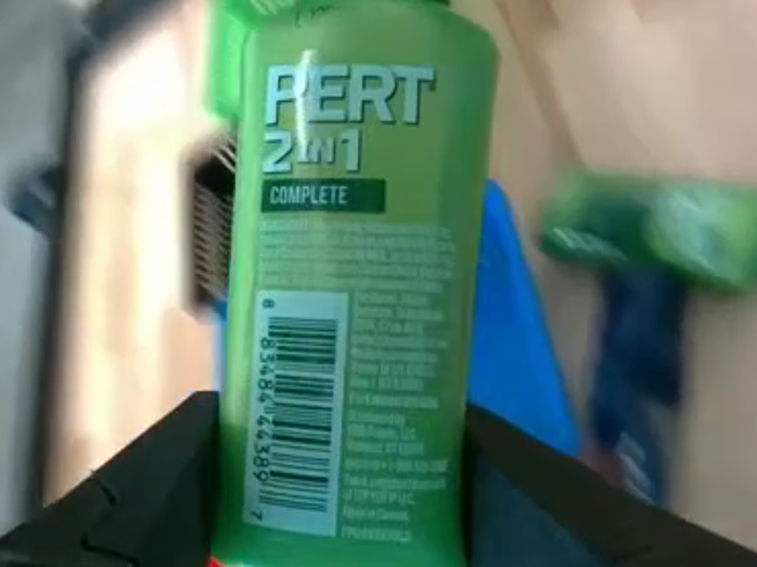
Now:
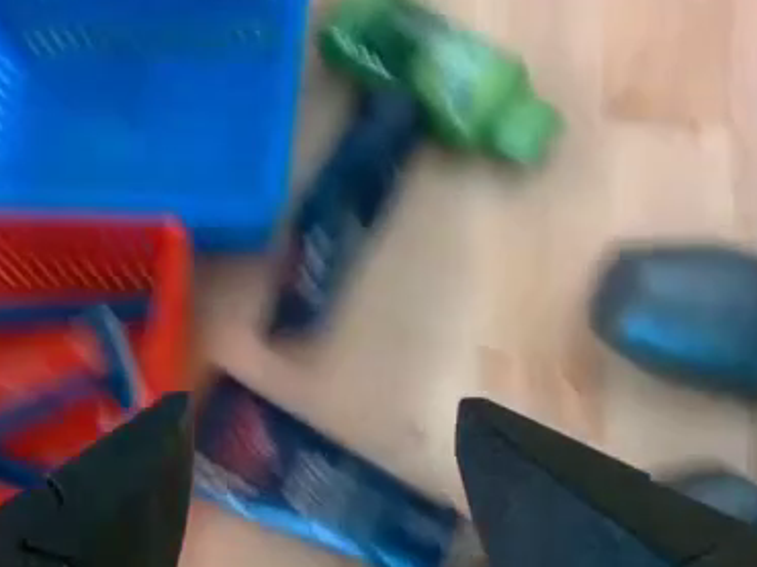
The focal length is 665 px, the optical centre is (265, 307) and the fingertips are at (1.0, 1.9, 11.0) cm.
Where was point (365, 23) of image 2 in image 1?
[579, 215]
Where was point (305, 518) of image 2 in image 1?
out of view
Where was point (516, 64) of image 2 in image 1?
out of view
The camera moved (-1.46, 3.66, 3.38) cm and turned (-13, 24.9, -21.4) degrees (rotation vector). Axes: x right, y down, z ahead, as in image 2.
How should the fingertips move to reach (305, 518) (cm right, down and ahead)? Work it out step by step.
In image 1: out of view, so can't triangulate
Estimated depth ≈ 20.7 cm
Right of the camera = (x − centre x) × depth / focal length = (305 − 265) × 20.7 / 665 = 1.2 cm
Down from the camera = (y − centre y) × depth / focal length = (518 − 307) × 20.7 / 665 = 6.6 cm
Offset = (right, down, depth) − fingertips = (1.2, 6.6, 20.7) − (1.0, 1.9, 11.0) = (0.2, 4.7, 9.7) cm
Between the fingers? no
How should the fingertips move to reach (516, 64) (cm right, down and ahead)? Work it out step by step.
In image 1: out of view, so can't triangulate
Estimated depth ≈ 23.7 cm
Right of the camera = (x − centre x) × depth / focal length = (516 − 265) × 23.7 / 665 = 8.9 cm
Down from the camera = (y − centre y) × depth / focal length = (64 − 307) × 23.7 / 665 = -8.7 cm
Offset = (right, down, depth) − fingertips = (8.9, -8.7, 23.7) − (1.0, 1.9, 11.0) = (7.9, -10.6, 12.7) cm
Between the fingers? no
